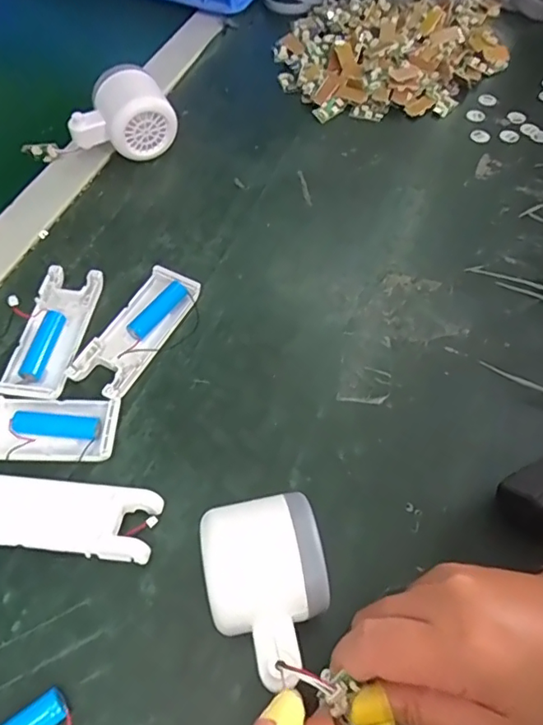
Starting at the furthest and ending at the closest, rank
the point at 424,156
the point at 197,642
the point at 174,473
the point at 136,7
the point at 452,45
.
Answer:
the point at 136,7, the point at 452,45, the point at 424,156, the point at 174,473, the point at 197,642

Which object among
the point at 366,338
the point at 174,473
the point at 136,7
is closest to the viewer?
the point at 174,473

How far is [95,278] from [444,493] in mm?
277

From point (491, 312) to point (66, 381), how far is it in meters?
0.301

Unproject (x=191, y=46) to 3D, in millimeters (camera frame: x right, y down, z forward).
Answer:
(-84, -329, 555)

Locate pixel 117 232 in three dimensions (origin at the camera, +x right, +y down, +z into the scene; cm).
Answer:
(-12.3, -10.3, 42.4)

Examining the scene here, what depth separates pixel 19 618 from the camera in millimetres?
277

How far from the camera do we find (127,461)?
1.064 feet

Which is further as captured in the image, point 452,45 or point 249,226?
point 452,45

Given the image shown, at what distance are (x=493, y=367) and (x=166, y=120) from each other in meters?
0.325

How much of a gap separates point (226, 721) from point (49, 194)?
1.322ft

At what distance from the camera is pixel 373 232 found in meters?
0.434

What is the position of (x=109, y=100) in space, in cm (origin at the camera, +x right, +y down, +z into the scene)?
(-13.2, -21.3, 43.4)

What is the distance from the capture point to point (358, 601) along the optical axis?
0.284m

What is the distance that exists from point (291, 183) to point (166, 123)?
11.6 cm

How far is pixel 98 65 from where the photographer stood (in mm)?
692

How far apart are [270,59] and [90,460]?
1.495 feet

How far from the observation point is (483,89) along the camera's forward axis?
53.1cm

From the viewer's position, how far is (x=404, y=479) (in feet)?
1.048

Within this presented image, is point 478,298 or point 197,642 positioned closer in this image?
point 197,642

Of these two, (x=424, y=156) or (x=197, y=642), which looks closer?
(x=197, y=642)

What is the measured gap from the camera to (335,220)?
436 millimetres

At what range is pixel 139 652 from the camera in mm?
270
